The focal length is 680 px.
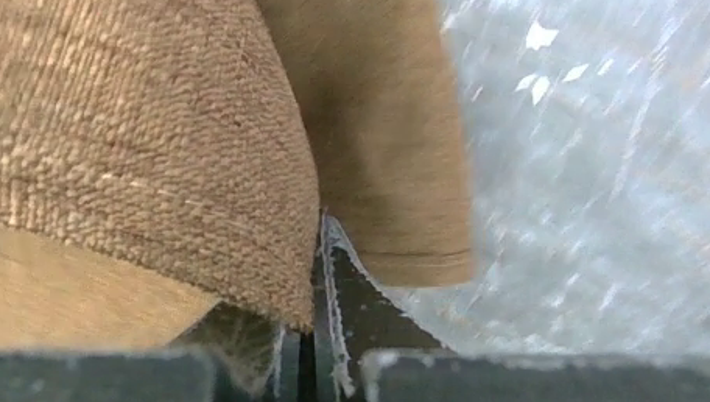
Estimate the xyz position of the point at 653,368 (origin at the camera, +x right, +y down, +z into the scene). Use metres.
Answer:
(0.015, 0.008, 0.036)

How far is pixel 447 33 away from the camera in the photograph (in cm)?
29.8

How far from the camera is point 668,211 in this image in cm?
27.9

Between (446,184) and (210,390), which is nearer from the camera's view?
(210,390)

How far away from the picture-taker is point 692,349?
10.52 inches

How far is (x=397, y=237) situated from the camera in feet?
0.735

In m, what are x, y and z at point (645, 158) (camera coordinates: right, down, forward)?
(0.119, -0.018, 0.283)

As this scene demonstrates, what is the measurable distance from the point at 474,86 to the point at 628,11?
0.077 m

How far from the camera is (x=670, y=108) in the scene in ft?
0.943

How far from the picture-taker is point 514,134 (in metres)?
0.287

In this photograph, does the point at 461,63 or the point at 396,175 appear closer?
the point at 396,175

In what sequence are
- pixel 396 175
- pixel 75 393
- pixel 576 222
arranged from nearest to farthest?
pixel 75 393 < pixel 396 175 < pixel 576 222

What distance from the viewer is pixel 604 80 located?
29.1 cm

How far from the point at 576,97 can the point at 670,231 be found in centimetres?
6.6

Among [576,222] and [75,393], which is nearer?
[75,393]

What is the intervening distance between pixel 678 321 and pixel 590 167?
0.068m

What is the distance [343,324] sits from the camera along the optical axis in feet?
0.291

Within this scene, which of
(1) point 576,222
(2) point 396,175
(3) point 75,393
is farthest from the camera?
(1) point 576,222

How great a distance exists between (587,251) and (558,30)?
9.7 cm

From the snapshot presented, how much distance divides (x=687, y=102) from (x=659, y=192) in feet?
0.138

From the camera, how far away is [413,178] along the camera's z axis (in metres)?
0.221

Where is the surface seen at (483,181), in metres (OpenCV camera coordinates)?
(0.053, -0.009, 0.284)

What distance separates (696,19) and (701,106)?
40 mm
